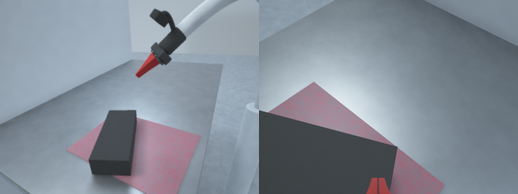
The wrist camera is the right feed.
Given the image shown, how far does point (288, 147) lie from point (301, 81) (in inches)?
6.41

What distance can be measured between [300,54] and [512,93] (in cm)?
40.3

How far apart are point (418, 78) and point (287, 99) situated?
9.20 inches

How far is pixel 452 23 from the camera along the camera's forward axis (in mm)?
630

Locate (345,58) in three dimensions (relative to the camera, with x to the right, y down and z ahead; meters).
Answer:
(-0.079, -0.072, 0.492)

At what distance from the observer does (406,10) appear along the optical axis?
2.066 feet

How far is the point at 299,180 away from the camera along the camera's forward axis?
0.281 metres

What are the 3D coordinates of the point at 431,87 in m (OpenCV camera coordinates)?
(0.077, -0.017, 0.484)

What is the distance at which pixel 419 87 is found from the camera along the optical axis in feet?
1.573

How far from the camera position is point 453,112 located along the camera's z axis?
17.95 inches

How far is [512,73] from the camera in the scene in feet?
1.808

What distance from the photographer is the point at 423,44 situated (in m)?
0.560

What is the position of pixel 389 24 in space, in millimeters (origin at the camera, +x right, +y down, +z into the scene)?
(3, -158, 583)

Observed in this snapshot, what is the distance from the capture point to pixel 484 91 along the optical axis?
0.503 m

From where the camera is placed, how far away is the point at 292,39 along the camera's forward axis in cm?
49.7
